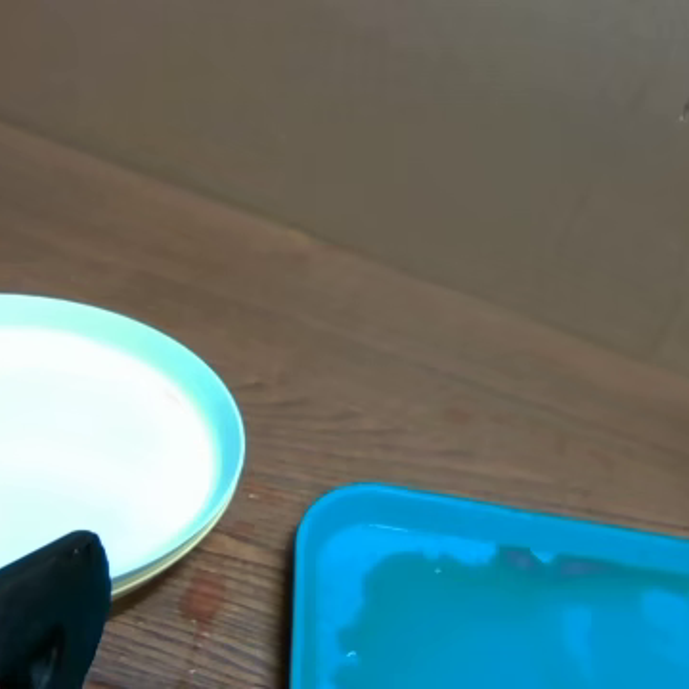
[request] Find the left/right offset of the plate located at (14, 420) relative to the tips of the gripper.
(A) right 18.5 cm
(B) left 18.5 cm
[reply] (B) left 18.5 cm
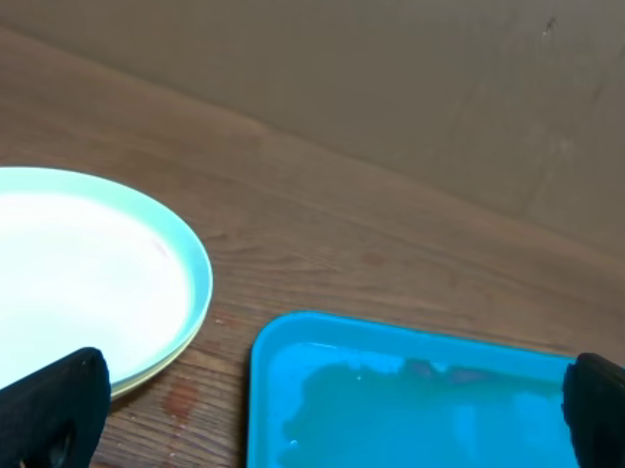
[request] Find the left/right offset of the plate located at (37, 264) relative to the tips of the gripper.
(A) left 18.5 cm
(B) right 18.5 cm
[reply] (A) left 18.5 cm
